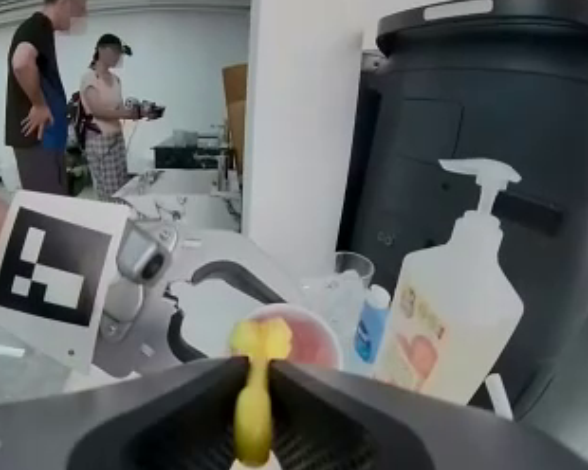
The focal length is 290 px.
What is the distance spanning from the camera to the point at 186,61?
9.705 ft

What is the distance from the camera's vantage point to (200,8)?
2.761 metres

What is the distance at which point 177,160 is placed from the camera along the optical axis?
152.8cm

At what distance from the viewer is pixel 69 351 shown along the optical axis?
11.5cm

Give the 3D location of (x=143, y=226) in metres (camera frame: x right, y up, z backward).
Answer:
(-0.091, 0.004, -0.158)

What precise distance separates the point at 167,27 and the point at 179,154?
2.536 metres

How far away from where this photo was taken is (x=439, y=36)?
1.420 ft

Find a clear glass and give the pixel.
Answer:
(353,275)

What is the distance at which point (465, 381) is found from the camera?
21.4 cm

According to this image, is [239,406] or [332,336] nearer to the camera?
[239,406]

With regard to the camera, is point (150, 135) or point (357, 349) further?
point (150, 135)

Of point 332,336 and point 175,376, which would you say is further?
point 332,336

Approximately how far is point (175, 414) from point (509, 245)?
0.523 m

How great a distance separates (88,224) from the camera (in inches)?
4.97

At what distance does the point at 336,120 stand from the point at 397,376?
540mm

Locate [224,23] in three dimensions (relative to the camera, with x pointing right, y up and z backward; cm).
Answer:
(-80.3, 259.8, -290.9)

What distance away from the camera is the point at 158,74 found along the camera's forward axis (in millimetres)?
2923

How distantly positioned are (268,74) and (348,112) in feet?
0.664
